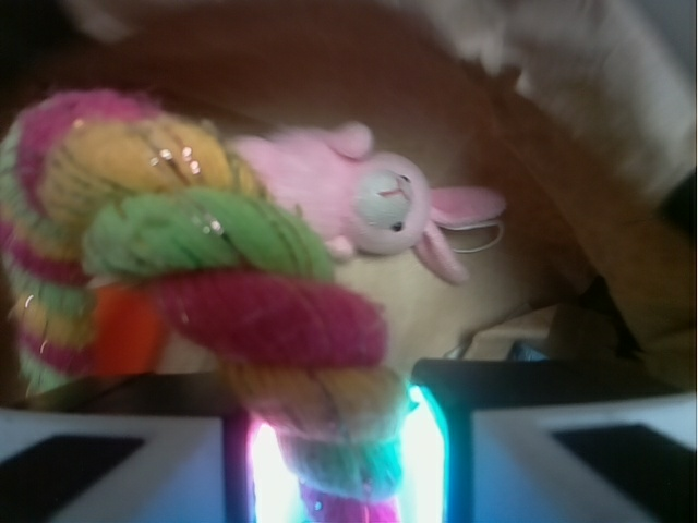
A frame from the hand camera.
Q: Tell me the distance from the viewpoint to point (620, 87).
A) 2.2 centimeters B) 7.1 centimeters C) 3.9 centimeters
A: B
Q: i need the depth for point (606, 120)
A) 13.3 centimeters B) 23.2 centimeters C) 7.6 centimeters
A: C
Q: the depth at point (405, 290)?
A) 4.6 centimeters B) 8.5 centimeters C) 15.8 centimeters D) 29.2 centimeters
A: C
Q: Could you estimate how far point (454, 227) is from the camera?
A) 44.2 centimeters B) 26.1 centimeters C) 15.4 centimeters
A: C
Q: Can you tell how far point (553, 158) is from the camera?
A) 4.9 centimeters B) 22.6 centimeters C) 10.5 centimeters
A: C
Q: Say the depth of point (496, 300).
A) 86.6 centimeters B) 16.4 centimeters C) 28.6 centimeters D) 49.8 centimeters
A: B
